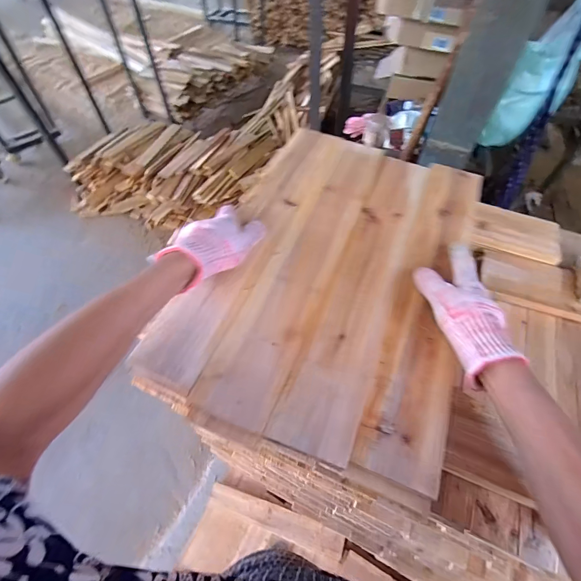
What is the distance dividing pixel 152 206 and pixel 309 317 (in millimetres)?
1965

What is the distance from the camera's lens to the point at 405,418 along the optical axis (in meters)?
0.33

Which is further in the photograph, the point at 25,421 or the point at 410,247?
the point at 410,247

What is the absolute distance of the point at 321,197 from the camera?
503mm

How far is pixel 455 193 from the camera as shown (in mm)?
512

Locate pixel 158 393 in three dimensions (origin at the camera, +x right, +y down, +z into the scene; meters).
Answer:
(-0.161, 0.125, 0.401)

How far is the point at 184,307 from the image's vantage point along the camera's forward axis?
15.22 inches

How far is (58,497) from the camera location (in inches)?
51.91

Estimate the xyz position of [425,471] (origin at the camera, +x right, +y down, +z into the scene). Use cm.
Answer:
(12.4, 16.6, 30.3)

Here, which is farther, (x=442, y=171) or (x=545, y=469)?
(x=442, y=171)

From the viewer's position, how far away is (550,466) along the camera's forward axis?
0.27 meters

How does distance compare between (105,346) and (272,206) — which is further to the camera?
(272,206)

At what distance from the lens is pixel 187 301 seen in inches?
15.44

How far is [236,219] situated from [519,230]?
43.5 centimetres

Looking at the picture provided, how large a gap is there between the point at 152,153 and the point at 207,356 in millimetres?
1970

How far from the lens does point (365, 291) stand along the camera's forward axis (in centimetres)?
41.0

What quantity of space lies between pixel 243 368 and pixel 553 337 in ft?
1.39

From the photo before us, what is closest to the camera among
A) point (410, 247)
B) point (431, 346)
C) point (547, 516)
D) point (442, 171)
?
point (547, 516)

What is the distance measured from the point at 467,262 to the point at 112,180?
7.134 feet

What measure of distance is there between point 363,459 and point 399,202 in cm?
36.1

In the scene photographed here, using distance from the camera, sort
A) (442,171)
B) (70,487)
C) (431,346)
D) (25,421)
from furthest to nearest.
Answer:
1. (70,487)
2. (442,171)
3. (431,346)
4. (25,421)

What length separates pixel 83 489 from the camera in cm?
135.8

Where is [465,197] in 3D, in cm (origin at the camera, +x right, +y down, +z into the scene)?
(26.9, -14.3, 50.6)
